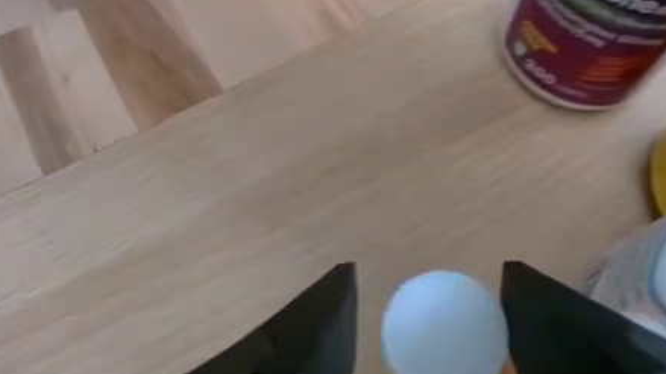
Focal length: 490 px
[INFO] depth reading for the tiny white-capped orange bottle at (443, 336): 3.7 inches
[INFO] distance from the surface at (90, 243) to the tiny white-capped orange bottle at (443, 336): 4.9 inches
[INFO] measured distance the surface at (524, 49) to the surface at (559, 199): 2.2 inches
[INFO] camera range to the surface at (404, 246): 6.4 inches
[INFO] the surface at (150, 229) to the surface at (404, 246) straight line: 3.3 inches
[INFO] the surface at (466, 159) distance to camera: 6.9 inches
